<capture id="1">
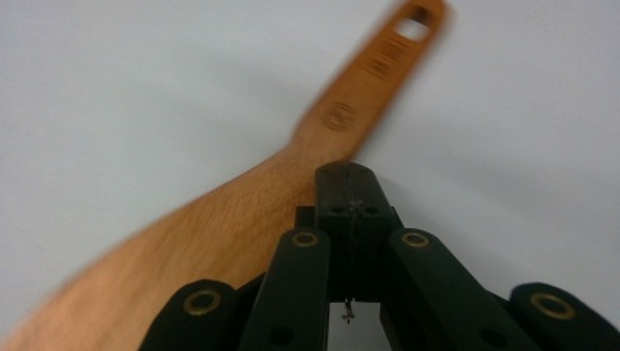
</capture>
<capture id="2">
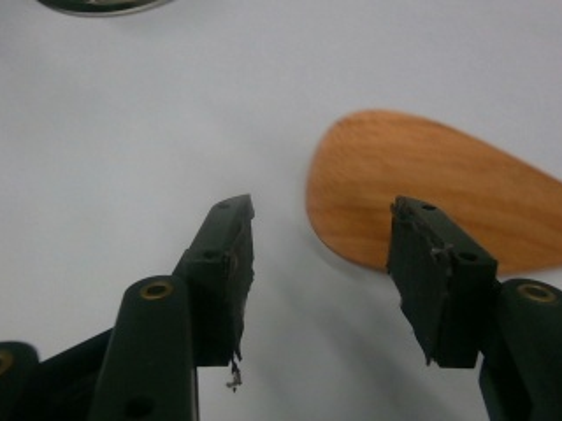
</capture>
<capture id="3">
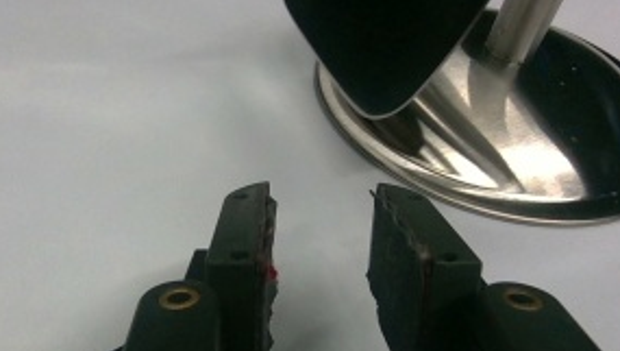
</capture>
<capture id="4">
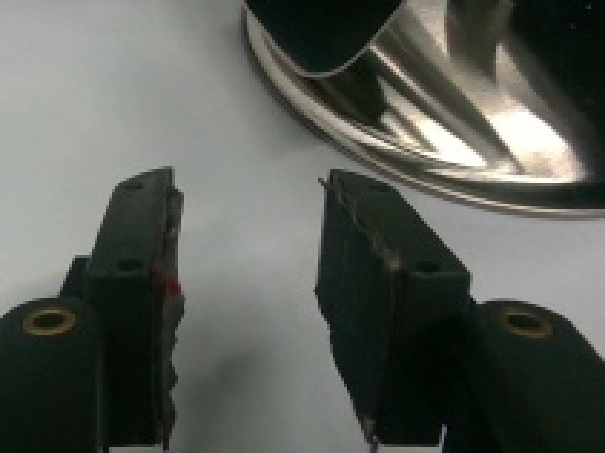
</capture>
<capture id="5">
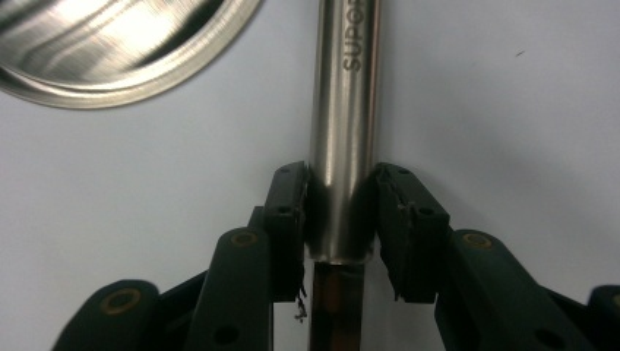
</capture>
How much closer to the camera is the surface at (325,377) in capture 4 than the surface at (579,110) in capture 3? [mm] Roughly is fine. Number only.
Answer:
64
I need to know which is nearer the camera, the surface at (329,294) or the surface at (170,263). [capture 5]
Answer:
surface at (329,294)
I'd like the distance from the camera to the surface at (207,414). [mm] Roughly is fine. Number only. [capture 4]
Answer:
117
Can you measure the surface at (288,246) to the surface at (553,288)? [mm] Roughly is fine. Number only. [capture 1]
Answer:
52
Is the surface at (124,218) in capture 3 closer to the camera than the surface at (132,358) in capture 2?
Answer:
nope
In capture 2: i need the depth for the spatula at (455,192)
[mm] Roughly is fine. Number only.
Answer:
159
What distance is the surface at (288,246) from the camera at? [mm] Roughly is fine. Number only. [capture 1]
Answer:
72
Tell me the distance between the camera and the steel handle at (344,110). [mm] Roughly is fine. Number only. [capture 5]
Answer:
87
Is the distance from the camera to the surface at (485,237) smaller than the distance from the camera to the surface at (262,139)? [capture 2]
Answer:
yep
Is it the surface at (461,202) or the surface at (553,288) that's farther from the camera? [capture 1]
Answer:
surface at (461,202)
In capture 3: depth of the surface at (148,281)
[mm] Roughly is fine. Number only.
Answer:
129
